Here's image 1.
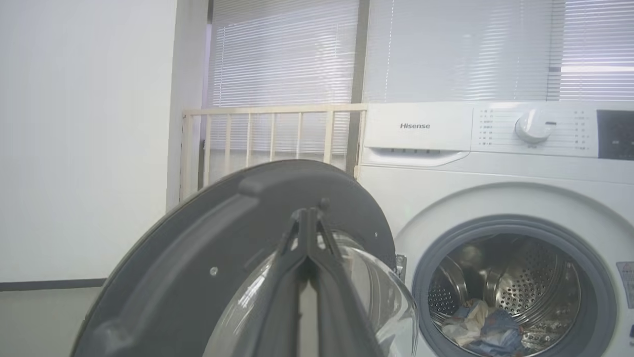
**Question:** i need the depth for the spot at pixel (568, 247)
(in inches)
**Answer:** Roughly 15.4 in

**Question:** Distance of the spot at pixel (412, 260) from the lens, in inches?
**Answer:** Roughly 18.9 in

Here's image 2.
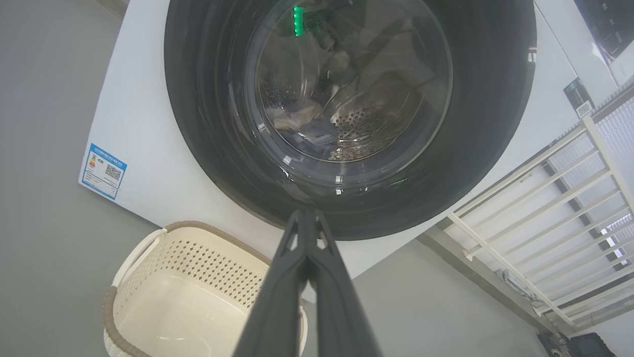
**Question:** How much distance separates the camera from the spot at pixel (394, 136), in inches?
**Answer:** Roughly 15.8 in

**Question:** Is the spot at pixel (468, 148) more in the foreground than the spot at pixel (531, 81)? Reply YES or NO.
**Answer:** NO

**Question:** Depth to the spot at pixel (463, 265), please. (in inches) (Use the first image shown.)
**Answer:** Roughly 28.9 in

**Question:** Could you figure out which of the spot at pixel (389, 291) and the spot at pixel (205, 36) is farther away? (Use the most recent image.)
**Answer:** The spot at pixel (389, 291)

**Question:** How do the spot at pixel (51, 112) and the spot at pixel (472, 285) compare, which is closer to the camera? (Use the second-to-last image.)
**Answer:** The spot at pixel (472, 285)

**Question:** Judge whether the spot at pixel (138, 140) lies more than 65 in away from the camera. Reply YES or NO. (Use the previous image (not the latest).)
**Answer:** NO

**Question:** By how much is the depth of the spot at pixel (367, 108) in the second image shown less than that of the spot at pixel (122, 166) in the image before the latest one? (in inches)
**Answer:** 29.4 in

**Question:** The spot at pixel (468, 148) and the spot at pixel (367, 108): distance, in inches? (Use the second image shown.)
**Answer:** Roughly 6.2 in

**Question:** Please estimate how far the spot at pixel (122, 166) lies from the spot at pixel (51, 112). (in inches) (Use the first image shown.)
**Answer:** Roughly 13.9 in

